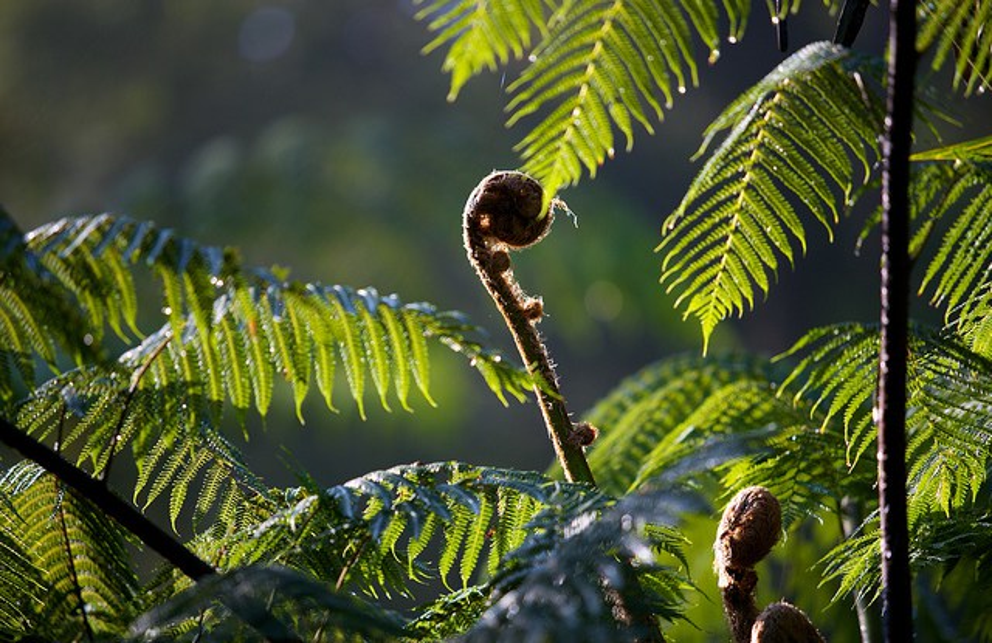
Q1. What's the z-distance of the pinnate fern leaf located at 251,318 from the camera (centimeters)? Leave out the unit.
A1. 93

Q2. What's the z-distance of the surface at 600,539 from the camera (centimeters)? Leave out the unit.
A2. 84

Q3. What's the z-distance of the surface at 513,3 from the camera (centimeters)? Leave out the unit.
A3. 94

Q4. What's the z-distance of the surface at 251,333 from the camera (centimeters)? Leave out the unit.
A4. 94

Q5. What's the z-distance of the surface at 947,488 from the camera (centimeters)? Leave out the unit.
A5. 104

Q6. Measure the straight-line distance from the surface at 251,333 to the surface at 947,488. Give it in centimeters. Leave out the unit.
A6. 46

